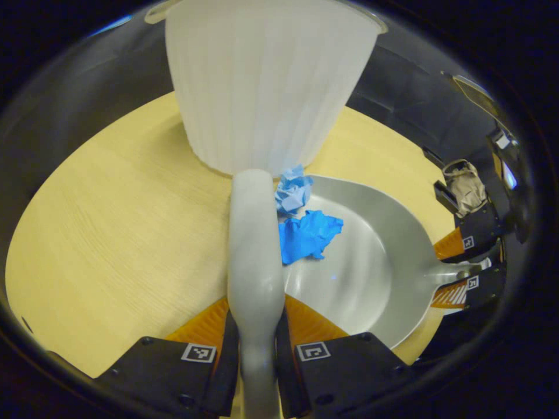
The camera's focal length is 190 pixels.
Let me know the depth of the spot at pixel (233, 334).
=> 8.3 cm.
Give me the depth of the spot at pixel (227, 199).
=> 23.5 cm.
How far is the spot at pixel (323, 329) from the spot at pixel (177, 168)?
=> 29.3 cm.
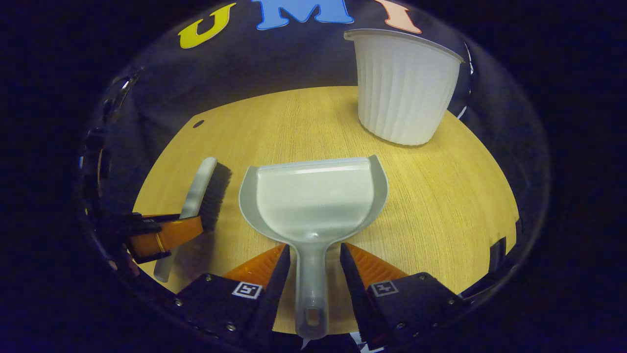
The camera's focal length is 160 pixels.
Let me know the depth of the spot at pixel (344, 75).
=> 42.9 cm.
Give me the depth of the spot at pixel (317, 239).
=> 17.2 cm.
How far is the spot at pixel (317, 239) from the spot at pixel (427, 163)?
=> 24.3 cm.
